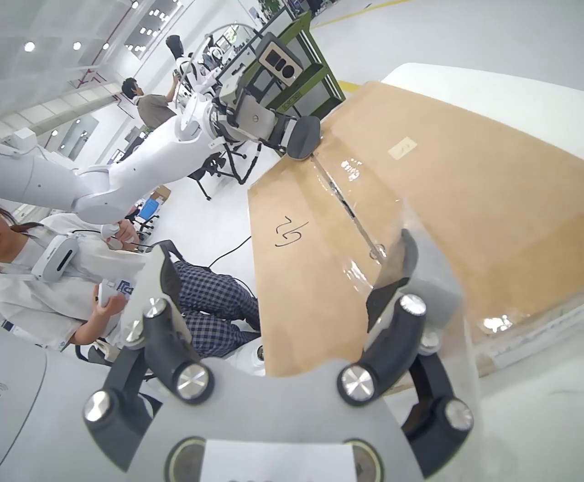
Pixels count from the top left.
> From the camera, how far is the spot at 475,259? [centimeters]
The camera is 11.7 cm from the spot at 475,259.
> Could you figure out which of the spot at 251,152 and the spot at 205,121 is farther away?
The spot at 251,152, I'd say.
> Am I right that the spot at 291,30 is closer to the camera than the spot at 104,333, or not?
No.
> Depth-wise, the spot at 231,130 or the spot at 492,63: which comes first?
It's the spot at 231,130.
> I'm wondering how far the spot at 492,63 is from the spot at 291,30. [centimeters]
Best guess: 120.5 cm.
